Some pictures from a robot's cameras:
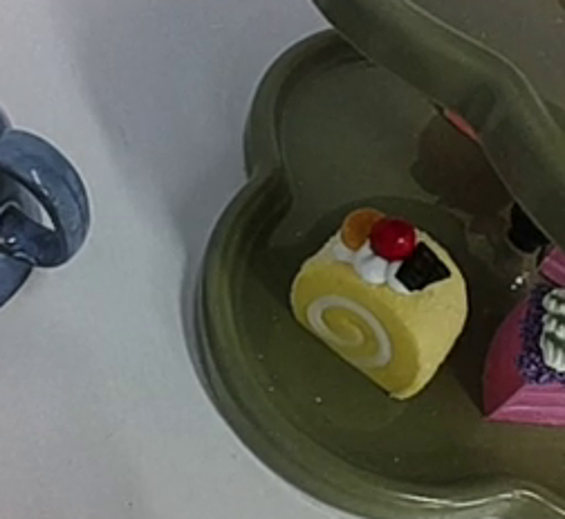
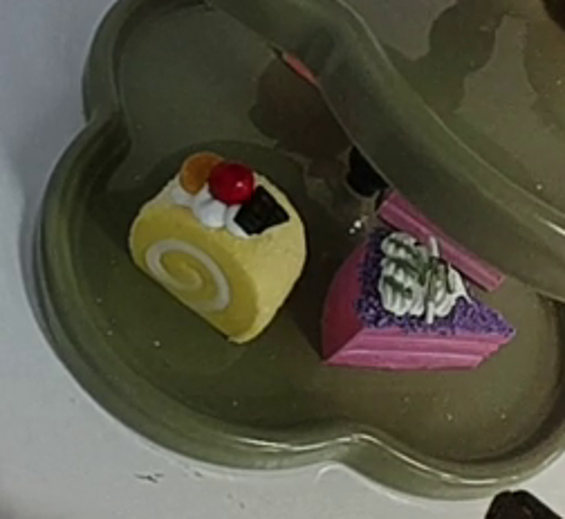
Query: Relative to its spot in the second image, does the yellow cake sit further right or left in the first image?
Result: Right.
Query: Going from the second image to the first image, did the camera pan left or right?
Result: Left.
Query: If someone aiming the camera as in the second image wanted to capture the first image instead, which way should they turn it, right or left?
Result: Left.
